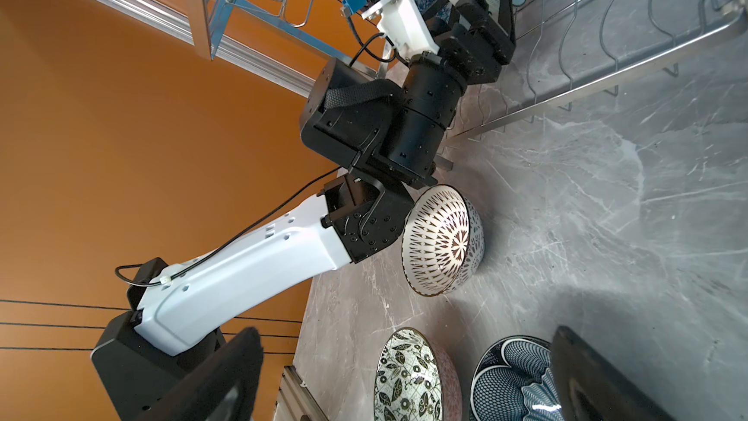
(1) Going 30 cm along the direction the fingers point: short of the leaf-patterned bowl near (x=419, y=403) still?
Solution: No
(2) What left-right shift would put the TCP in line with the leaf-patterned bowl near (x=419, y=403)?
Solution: Right 1.4 cm
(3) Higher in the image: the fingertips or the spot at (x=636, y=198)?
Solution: The spot at (x=636, y=198)
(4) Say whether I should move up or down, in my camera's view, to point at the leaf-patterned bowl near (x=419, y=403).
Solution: Down
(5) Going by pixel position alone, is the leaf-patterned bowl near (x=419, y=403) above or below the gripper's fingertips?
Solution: Below
